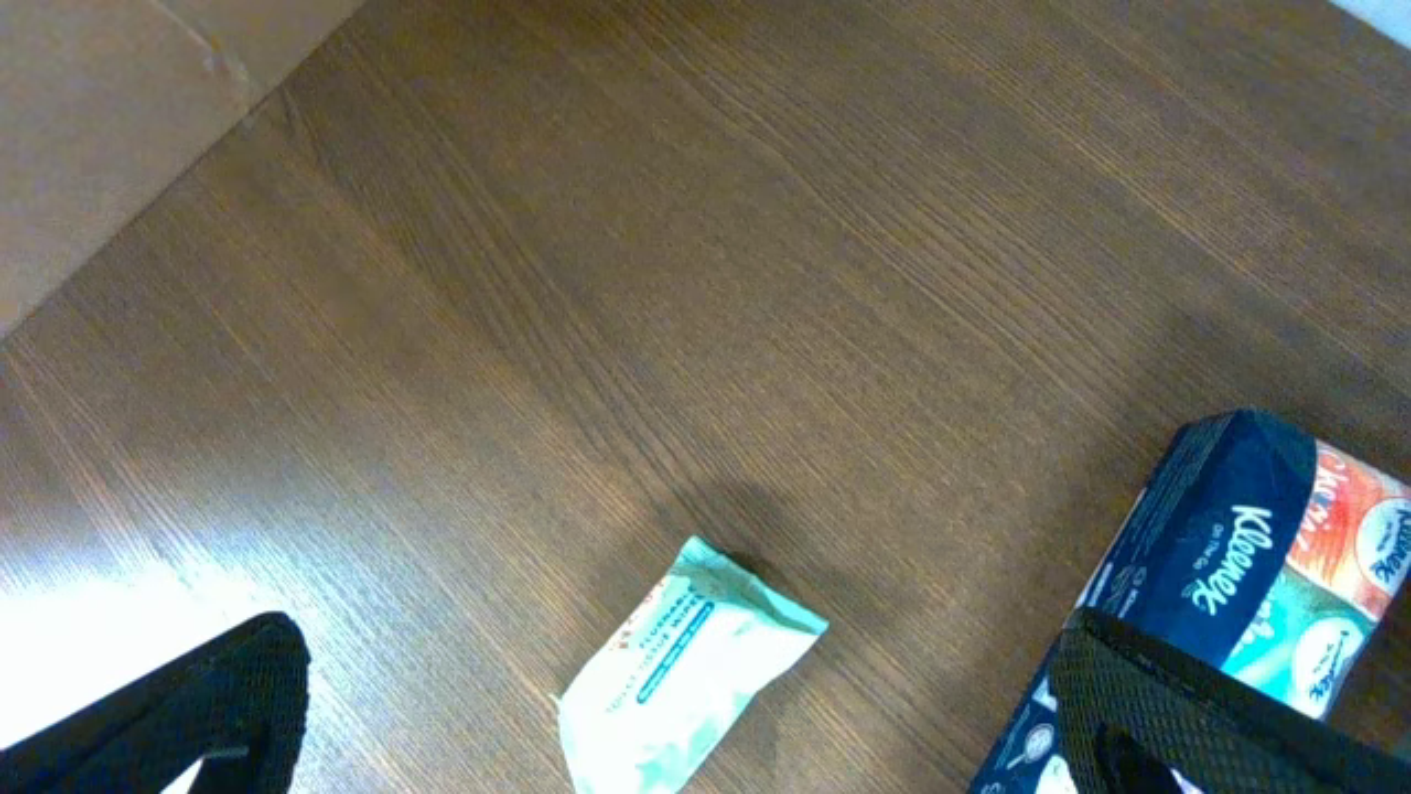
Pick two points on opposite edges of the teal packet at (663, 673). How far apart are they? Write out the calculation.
Actual span ≈ 6.1 cm
Edge pixels: (614, 633), (726, 726)
Span in the image = √((726 - 614)² + (726 - 633)²) = 146 px
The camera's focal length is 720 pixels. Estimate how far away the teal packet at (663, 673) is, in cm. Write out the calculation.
Distance = focal length × actual span / span in the image = 720 × 6.1 / 146 = 30.1 cm
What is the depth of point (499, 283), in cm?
38.2
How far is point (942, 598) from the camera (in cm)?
32.5
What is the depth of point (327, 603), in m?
0.357
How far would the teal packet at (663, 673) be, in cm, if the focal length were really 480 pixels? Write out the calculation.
Distance = focal length × actual span / span in the image = 480 × 6.1 / 146 = 20.1 cm
